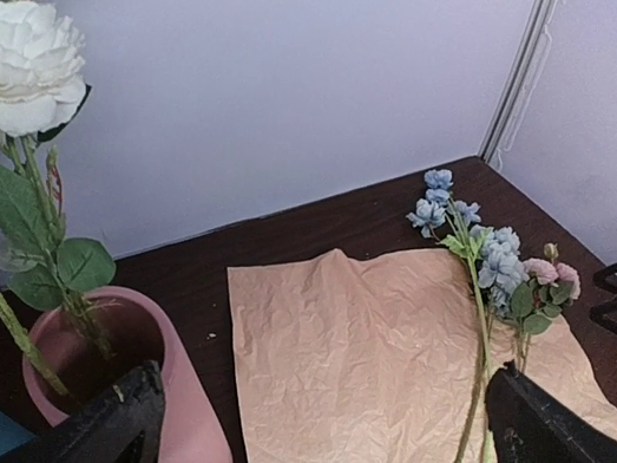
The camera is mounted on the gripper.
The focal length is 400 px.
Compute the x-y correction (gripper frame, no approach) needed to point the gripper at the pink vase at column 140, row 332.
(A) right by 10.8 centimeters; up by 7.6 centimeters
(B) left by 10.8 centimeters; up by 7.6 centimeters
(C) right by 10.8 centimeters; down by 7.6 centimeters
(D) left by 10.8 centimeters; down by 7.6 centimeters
D
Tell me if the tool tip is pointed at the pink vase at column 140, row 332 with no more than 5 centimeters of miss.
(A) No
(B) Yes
A
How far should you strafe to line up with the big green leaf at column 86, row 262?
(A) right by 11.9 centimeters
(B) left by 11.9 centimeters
B
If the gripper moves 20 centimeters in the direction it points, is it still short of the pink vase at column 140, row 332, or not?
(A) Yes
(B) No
B
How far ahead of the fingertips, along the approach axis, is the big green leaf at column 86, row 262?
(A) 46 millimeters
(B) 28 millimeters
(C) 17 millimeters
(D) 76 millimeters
D
